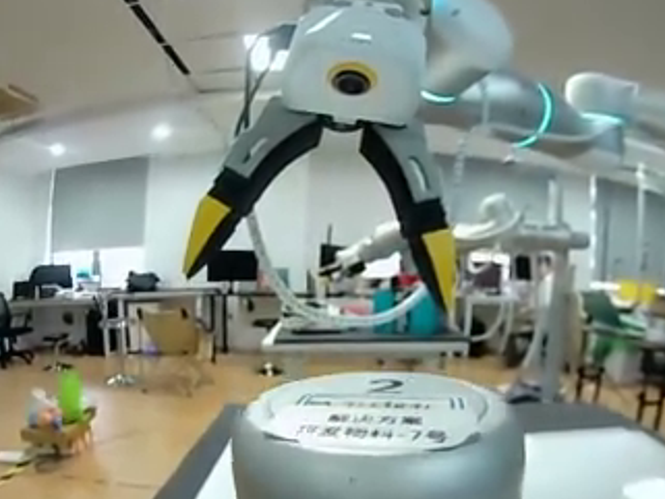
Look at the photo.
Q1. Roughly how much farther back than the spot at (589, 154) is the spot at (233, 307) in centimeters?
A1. 441

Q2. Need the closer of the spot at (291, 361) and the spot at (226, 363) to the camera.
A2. spot at (291, 361)

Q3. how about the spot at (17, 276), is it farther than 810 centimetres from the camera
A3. no

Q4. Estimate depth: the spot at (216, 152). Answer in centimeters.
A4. 522

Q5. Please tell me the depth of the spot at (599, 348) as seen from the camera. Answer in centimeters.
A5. 308

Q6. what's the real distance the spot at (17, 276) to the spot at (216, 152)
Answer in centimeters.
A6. 303

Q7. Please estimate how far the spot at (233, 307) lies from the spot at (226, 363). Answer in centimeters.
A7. 73

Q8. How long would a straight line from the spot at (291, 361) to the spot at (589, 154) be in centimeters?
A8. 112

